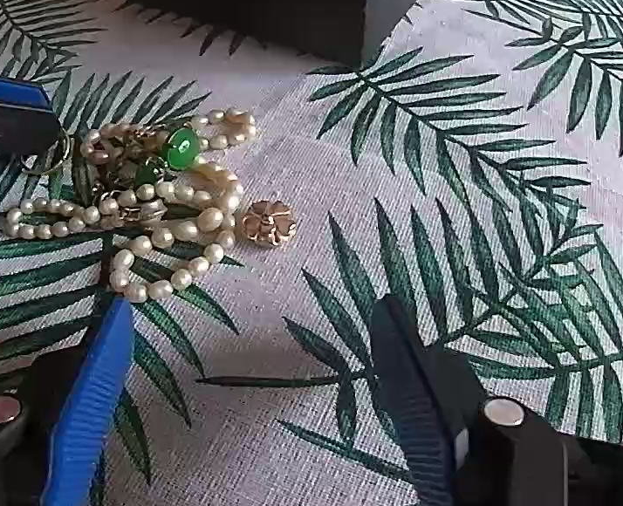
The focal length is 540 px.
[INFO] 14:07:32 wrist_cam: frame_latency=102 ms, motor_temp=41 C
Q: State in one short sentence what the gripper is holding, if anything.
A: The gripper's jaws are open and nothing is held between them.
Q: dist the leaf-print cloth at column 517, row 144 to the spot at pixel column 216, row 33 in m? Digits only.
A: 0.134
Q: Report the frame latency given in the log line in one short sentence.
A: The frame latency is 102 ms.
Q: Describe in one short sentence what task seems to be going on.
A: The gripper seems to be about to pick up or sort jewellery lying on a patterned cloth.
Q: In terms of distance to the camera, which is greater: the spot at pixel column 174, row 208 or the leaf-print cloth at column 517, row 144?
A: leaf-print cloth at column 517, row 144
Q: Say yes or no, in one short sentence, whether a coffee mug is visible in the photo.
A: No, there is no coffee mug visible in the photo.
